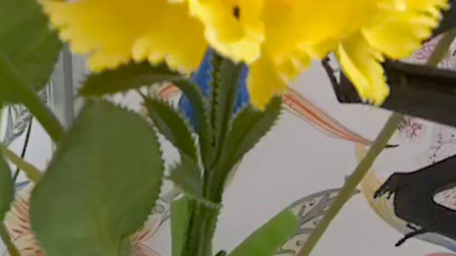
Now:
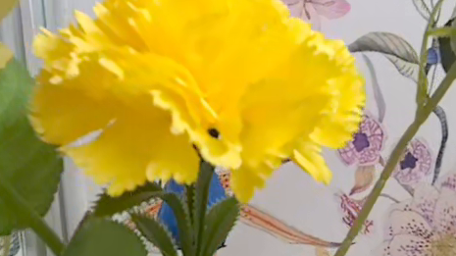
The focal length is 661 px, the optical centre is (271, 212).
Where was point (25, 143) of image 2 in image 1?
out of view
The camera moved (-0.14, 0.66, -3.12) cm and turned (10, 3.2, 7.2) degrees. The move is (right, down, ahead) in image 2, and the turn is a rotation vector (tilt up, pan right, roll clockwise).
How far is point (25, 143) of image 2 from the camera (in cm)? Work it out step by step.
Same point in image 1: out of view, so can't triangulate
Depth by eye ≈ 18.4 cm
